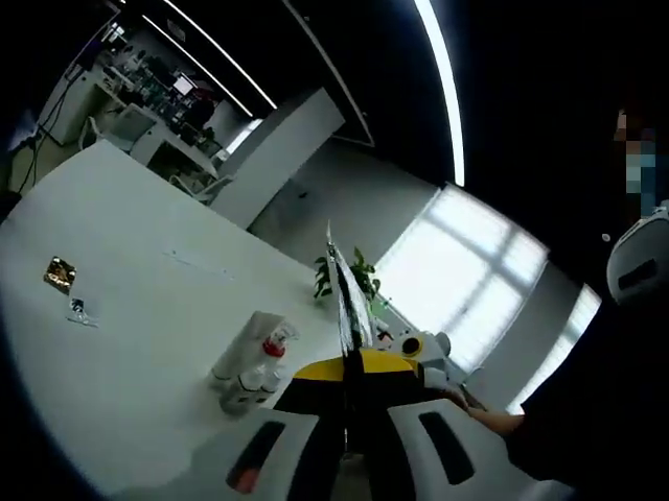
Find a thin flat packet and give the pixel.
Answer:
(348, 297)

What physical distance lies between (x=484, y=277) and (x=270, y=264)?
2.301 metres

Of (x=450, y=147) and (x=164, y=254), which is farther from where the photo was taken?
(x=450, y=147)

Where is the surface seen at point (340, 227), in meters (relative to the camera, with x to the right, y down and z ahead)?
(0.013, -0.334, 3.169)

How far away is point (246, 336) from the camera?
0.265 m

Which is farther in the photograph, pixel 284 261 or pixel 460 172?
pixel 460 172

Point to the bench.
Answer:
(136,313)

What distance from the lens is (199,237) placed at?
0.695 m

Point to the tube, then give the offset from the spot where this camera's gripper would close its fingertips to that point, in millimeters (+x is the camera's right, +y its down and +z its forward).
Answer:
(243, 342), offset (-131, 78, 142)

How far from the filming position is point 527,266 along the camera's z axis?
1.920m

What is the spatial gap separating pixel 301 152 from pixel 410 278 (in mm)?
2361

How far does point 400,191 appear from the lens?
9.861 feet

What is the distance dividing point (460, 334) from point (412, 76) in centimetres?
288.9

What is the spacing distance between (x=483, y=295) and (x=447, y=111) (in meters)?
1.976

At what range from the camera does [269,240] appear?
3.615 m

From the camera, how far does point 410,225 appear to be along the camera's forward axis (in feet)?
9.049

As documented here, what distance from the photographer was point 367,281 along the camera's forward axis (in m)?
1.189

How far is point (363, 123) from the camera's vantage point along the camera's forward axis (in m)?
2.980

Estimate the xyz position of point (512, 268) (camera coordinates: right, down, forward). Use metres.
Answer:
(2.038, 0.218, 2.008)

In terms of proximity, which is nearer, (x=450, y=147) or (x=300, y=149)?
(x=450, y=147)
